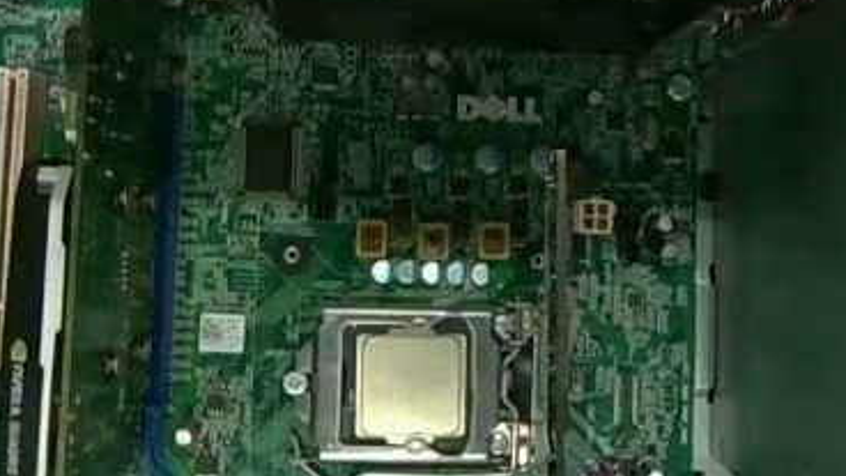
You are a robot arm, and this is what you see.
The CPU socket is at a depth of 27 centimetres.
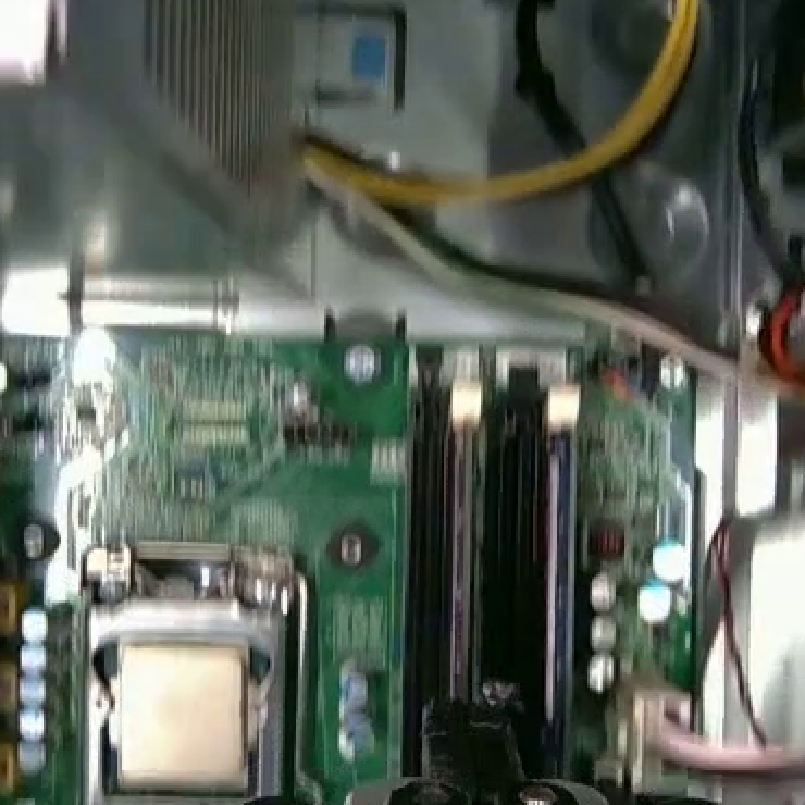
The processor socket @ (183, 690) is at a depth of 20 centimetres.
